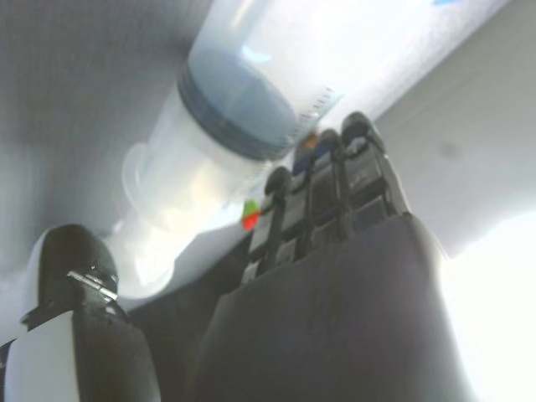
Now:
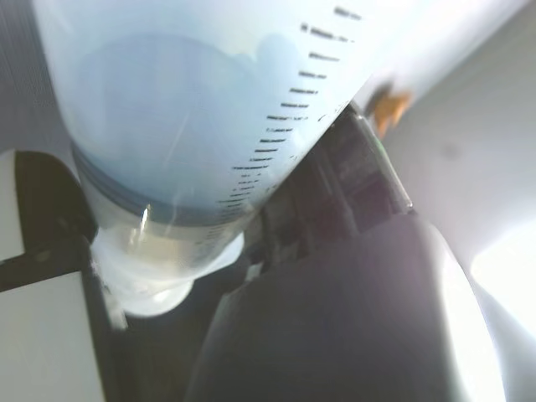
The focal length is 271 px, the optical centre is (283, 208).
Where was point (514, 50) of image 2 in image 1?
[423, 117]
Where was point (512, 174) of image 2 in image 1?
[426, 217]
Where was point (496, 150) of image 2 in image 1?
[412, 196]
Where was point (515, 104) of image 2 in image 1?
[425, 159]
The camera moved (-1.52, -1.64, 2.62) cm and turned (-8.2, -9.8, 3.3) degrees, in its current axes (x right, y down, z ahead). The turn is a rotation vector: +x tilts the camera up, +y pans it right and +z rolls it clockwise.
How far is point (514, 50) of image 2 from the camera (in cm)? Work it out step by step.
Match in image 1: (423, 117)
Lens distortion: too large to triangulate
Estimated depth ≈ 36.1 cm
